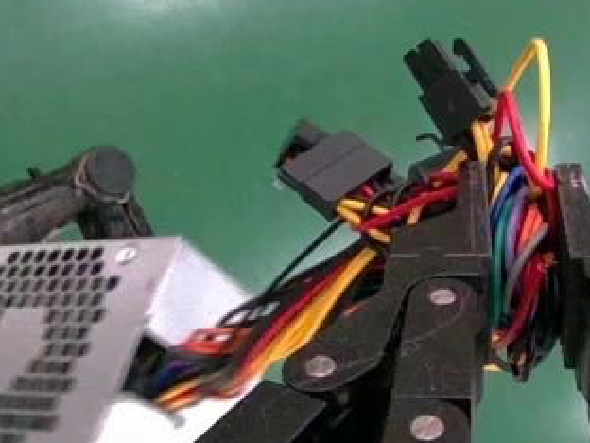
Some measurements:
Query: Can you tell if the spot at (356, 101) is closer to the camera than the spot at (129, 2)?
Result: no
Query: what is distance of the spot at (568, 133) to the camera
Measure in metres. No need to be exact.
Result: The depth of the spot at (568, 133) is 2.5 meters.
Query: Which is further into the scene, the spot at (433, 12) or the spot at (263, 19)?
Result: Measured from the camera, the farther of the spot at (433, 12) and the spot at (263, 19) is the spot at (433, 12).
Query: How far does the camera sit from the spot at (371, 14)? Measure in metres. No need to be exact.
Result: In this image, the depth of the spot at (371, 14) is roughly 2.0 meters.
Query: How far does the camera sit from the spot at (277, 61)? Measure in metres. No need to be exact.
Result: The z-distance from the camera to the spot at (277, 61) is 1.8 meters.
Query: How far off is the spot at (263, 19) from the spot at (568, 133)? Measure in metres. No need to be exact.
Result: Between the spot at (568, 133) and the spot at (263, 19), the distance is 1.1 meters.
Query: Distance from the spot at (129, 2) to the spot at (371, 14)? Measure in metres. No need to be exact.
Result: The distance from the spot at (371, 14) to the spot at (129, 2) is 0.6 meters.
